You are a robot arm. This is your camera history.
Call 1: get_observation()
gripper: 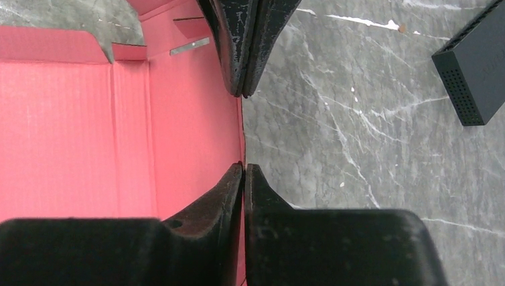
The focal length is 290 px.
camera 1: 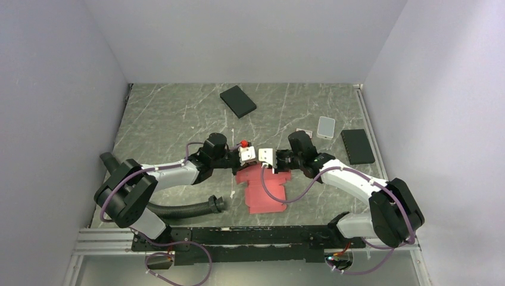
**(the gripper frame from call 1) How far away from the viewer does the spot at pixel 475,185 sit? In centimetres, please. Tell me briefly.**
Maybe 36.6 centimetres.

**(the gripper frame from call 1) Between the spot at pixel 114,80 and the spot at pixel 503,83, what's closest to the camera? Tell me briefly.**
Going with the spot at pixel 114,80.

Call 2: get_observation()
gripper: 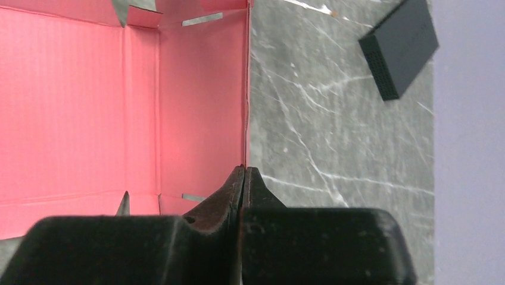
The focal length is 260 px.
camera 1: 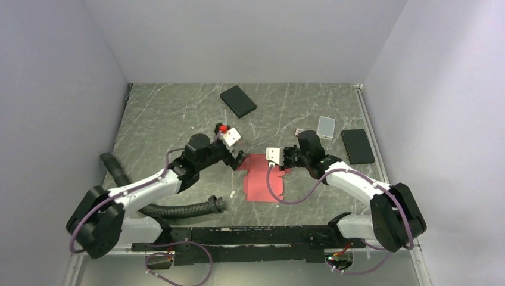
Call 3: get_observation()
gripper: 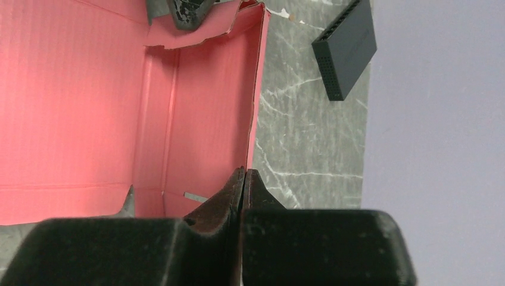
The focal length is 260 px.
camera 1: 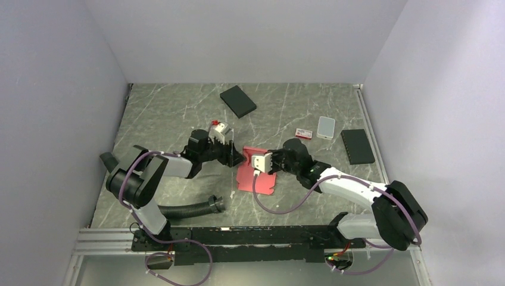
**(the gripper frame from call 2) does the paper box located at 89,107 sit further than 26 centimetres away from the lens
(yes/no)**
No.

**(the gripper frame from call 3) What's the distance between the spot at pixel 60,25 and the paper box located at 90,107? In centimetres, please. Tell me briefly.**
Roughly 5.0 centimetres.

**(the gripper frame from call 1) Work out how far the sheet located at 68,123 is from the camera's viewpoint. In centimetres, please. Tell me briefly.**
Estimated at 18.9 centimetres.

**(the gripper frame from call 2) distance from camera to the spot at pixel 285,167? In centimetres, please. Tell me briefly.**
28.1 centimetres from the camera.

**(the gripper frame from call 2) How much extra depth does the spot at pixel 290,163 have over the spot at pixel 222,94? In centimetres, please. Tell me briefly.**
Approximately 12.1 centimetres.

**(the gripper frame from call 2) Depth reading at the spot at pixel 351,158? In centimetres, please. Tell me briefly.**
I'd say 34.3 centimetres.

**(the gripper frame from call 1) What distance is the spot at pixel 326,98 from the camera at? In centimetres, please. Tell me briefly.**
Approximately 27.1 centimetres.

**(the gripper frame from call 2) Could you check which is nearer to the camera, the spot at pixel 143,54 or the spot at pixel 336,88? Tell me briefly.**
The spot at pixel 143,54 sits closer.

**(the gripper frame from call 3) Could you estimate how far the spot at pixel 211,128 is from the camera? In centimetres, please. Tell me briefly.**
I'd say 17.0 centimetres.

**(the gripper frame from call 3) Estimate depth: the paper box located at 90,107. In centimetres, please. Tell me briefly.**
Roughly 16.8 centimetres.

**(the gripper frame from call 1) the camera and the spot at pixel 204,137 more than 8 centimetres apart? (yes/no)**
Yes.

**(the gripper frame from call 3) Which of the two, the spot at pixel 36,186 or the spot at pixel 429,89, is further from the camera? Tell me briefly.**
The spot at pixel 429,89 sits farther back.

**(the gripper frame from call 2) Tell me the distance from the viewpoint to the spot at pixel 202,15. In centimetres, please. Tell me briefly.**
Its depth is about 17.0 centimetres.

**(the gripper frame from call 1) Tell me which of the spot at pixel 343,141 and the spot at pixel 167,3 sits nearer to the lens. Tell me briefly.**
The spot at pixel 167,3, I think.

